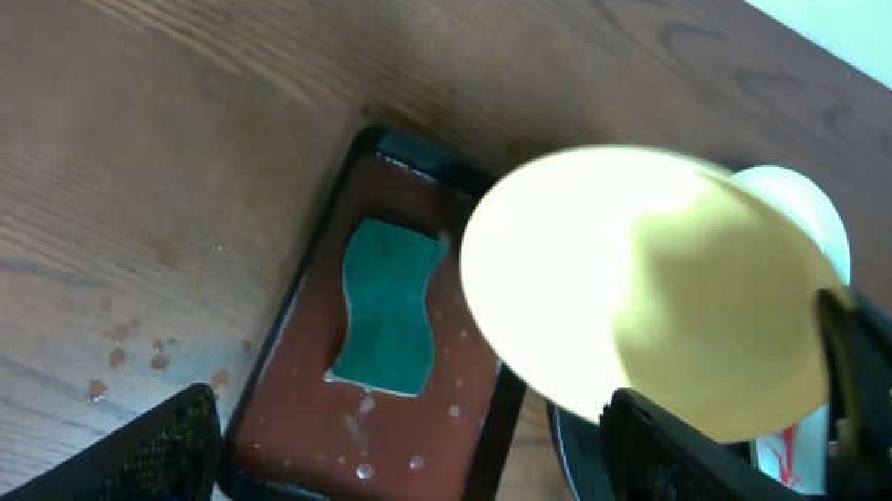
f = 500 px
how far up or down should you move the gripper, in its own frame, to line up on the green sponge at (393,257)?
down 10 cm
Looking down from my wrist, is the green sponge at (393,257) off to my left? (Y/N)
Y
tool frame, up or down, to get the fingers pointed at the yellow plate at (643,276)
down
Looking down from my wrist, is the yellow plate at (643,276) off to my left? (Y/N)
N
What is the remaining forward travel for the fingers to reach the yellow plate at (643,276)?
approx. 15 cm
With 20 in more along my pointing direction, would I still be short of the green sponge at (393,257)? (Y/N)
N
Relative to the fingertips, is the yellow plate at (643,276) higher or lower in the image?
higher
